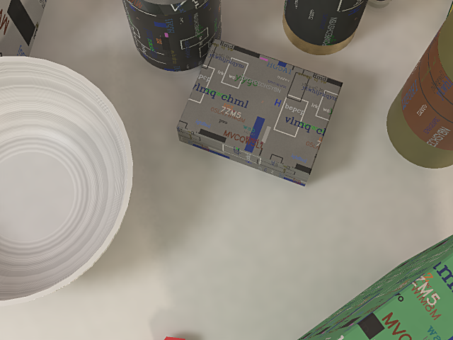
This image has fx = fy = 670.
Comparing pixel (124, 20) and pixel (62, 70), the more distant object is pixel (124, 20).
Relative to the camera, the box near (258, 111) sits at a depth of 42.5 centimetres.
From the box near (258, 111) to pixel (363, 317) it is 22.1 centimetres.
Relative to the camera, pixel (222, 45) sits at a depth of 43.7 centimetres.
Depth comparison of pixel (159, 86) and pixel (129, 190): the farther is pixel (159, 86).
The nearer to the camera, of pixel (363, 317) and pixel (93, 252), is pixel (363, 317).
